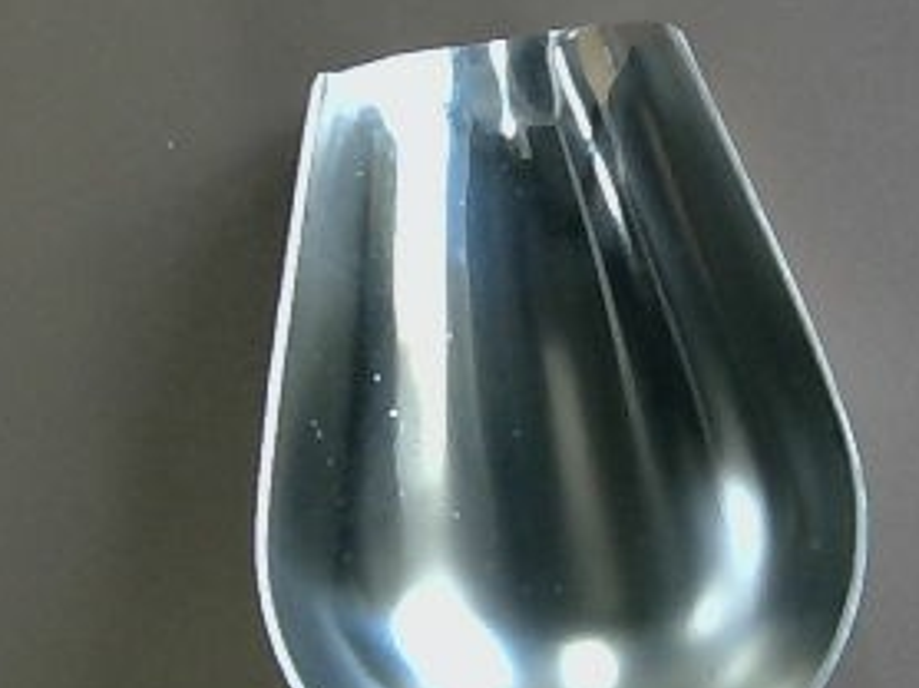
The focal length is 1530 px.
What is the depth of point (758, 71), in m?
0.300
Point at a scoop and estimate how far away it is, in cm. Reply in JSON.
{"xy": [560, 497], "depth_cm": 26.1}
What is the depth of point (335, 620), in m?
0.247
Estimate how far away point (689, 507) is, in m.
0.258
